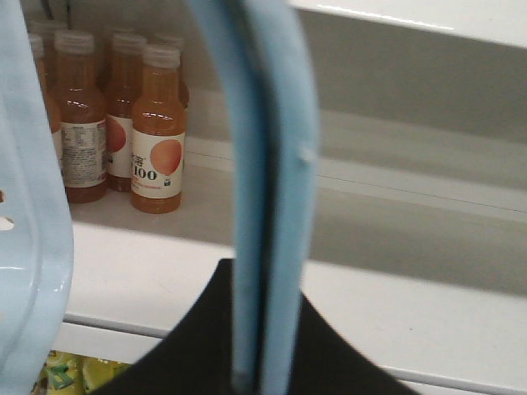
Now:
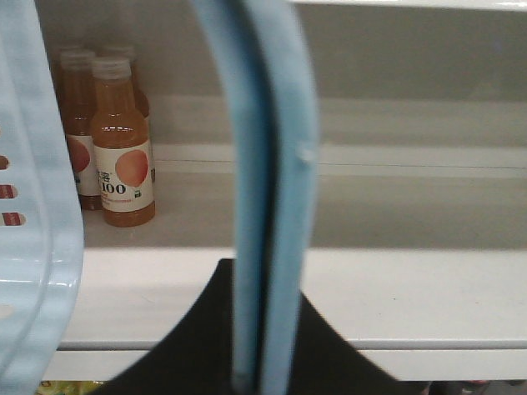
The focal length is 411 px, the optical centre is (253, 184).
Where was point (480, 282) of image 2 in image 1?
[500, 325]
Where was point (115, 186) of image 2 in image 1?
[147, 171]
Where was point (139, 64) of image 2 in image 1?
[186, 56]
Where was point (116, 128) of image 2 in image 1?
[156, 116]
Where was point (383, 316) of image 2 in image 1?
[396, 344]
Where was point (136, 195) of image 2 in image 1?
[165, 183]
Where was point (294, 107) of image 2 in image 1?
moved
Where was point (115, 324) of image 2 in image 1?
[130, 308]
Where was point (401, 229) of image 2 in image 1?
[424, 258]
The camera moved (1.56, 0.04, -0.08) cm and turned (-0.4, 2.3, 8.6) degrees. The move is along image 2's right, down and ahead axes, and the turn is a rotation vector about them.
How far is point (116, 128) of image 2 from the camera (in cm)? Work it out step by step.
Same point in image 1: (156, 116)
Lens distortion: small
With the camera's turn undone = (156, 116) rotated by (0.4, -2.3, -8.6) degrees = (129, 129)
Disparity in x = 129 - 116 = 13 px
Pixels from centre = 129 - 253 = -124 px
Depth = (focal length * move right - pixels from centre * move ahead) / disparity = (411 * 1.56 - (-124) * (-0.08)) / 13 = (641.16 - 9.92) / 13 = 631.24 / 13 = 48.6 cm
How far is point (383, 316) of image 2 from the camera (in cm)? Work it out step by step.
Same point in image 1: (396, 344)
Lens distortion: small
With the camera's turn undone = (396, 344) rotated by (0.4, -2.3, -8.6) degrees = (399, 317)
Disparity in x = 399 - 383 = 16 px
Pixels from centre = 399 - 253 = 146 px
Depth = (focal length * move right - pixels from centre * move ahead) / disparity = (411 * 1.56 - 146 * (-0.08)) / 16 = (641.16 - (-11.68)) / 16 = 652.84 / 16 = 40.8 cm
